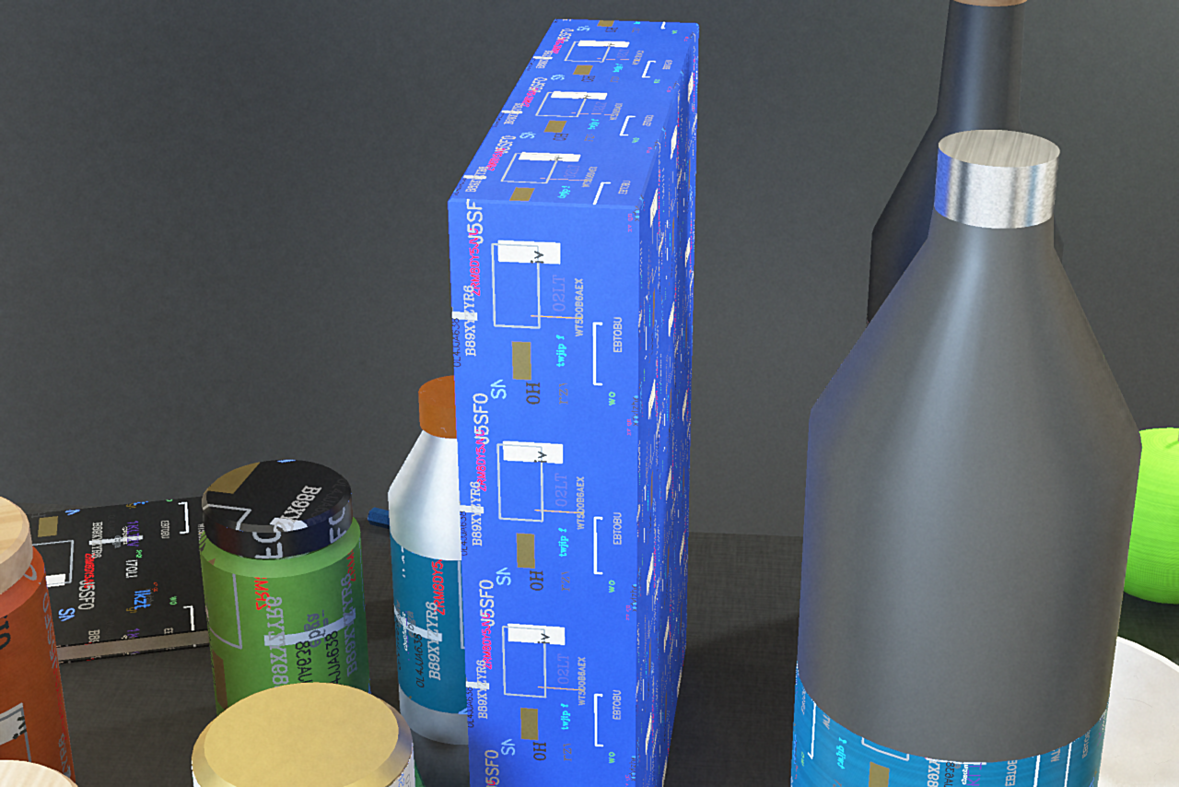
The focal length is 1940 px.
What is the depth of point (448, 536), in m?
0.743
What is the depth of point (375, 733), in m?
0.584
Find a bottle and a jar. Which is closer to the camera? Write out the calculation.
Bottle: pixel (967, 508), depth ≈ 48.2 cm
Jar: pixel (283, 580), depth ≈ 72.7 cm
Compare the depths: 48.2 < 72.7
Closer to the camera: bottle
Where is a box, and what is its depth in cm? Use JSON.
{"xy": [577, 407], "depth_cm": 57.7}
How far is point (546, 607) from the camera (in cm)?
60.8
